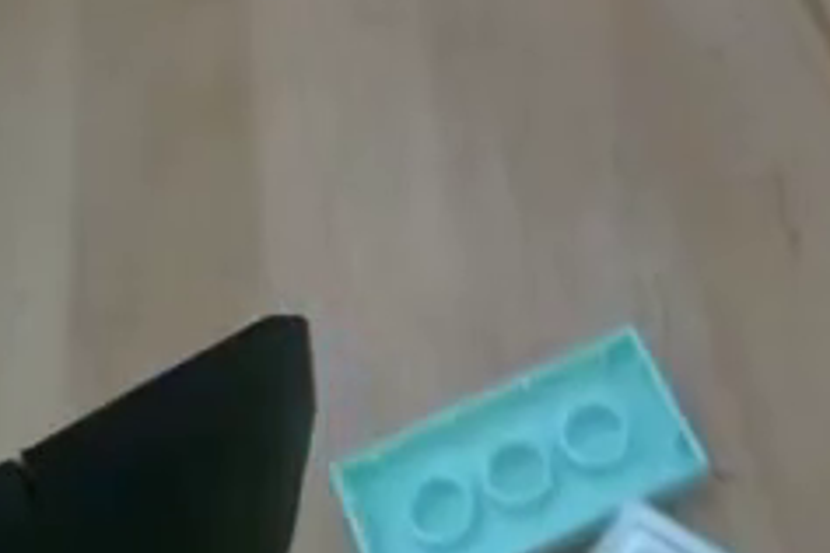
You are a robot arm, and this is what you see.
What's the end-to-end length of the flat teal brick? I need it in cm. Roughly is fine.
Judging from the image, the flat teal brick is about 6 centimetres long.
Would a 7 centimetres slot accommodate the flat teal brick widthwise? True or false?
true
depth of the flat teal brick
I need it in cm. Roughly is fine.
The flat teal brick has a depth from the camera of 21 centimetres.
